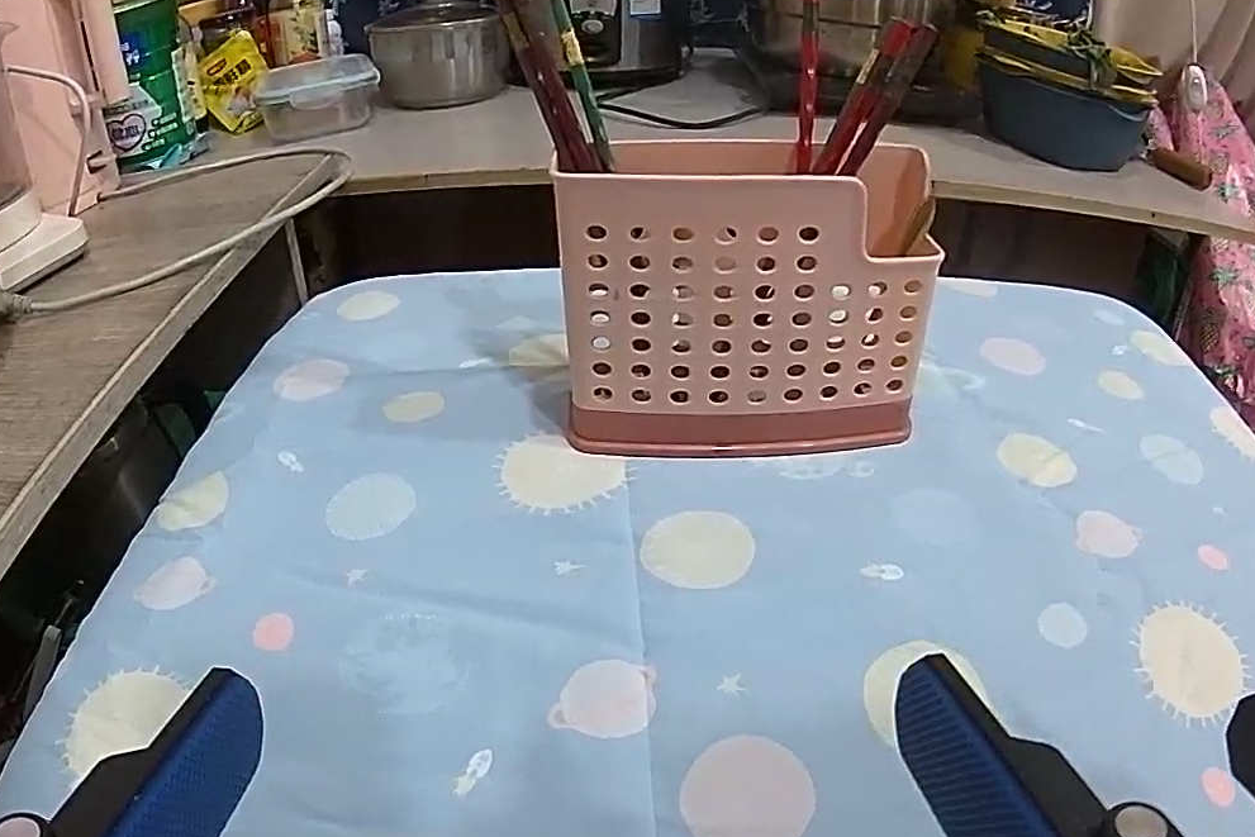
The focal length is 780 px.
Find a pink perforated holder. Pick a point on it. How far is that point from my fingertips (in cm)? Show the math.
Where the fingertips would meet: pixel (570, 640), depth ≈ 13.1 cm
Pink perforated holder: pixel (742, 304), depth ≈ 34.7 cm
Forward = object depth - fingertip depth = 34.7 - 13.1 = 21.6 cm
Right of the fingertips ≈ 7.8 cm
Down from the fingertips ≈ -9.5 cm
Distance = √(forward² + right² + down²) = √(21.6² + 7.8² + (-9.5)²) = 24.9 cm
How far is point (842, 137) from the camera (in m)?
0.327
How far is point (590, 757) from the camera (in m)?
0.262
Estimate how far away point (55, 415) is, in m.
0.340
